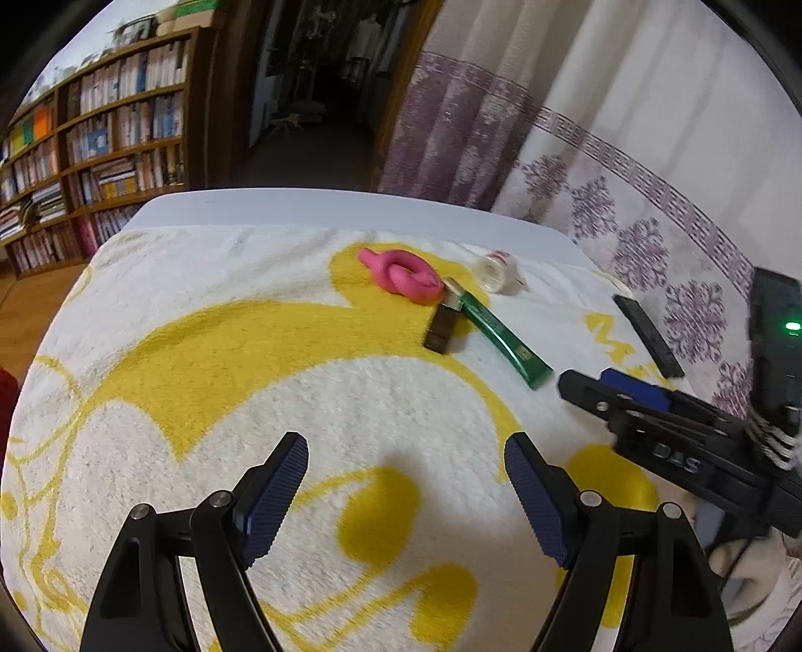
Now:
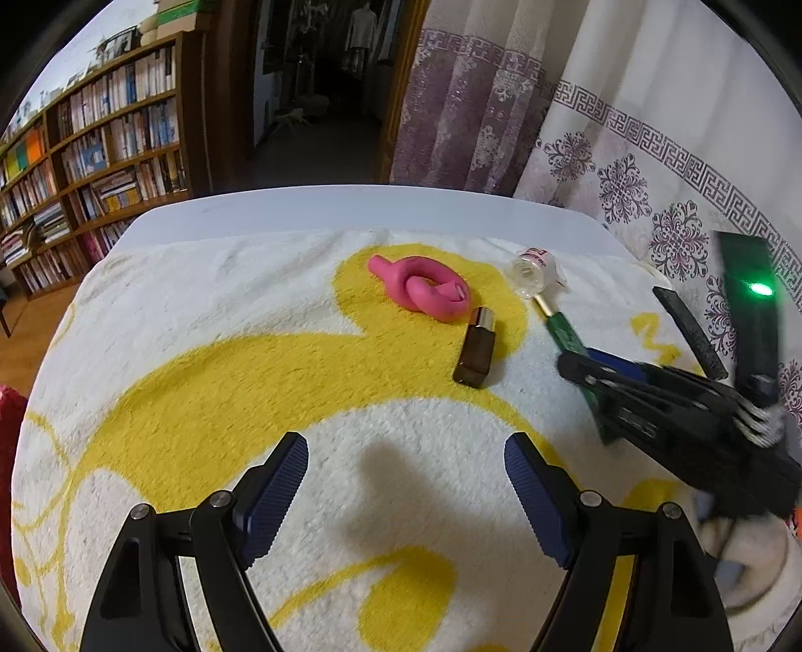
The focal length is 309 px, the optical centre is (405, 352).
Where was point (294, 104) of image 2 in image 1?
[292, 109]
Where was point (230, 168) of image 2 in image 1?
[226, 167]
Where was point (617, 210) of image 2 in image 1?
[586, 227]
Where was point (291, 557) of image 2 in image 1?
hidden
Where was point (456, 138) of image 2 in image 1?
[443, 155]
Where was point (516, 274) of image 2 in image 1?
[482, 271]
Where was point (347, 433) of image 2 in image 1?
[335, 376]
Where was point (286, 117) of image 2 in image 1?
[283, 121]
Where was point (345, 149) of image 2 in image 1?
[336, 158]
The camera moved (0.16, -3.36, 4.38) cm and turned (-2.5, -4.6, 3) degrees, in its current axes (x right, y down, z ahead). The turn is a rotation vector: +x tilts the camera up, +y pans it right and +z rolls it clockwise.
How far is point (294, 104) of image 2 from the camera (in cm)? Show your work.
Match in image 1: (292, 109)
Lens distortion: too large to triangulate
Depth ≈ 243.8 cm
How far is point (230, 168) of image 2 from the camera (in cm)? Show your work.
Match in image 1: (226, 167)
Lens distortion: too large to triangulate
Depth ≈ 113.0 cm
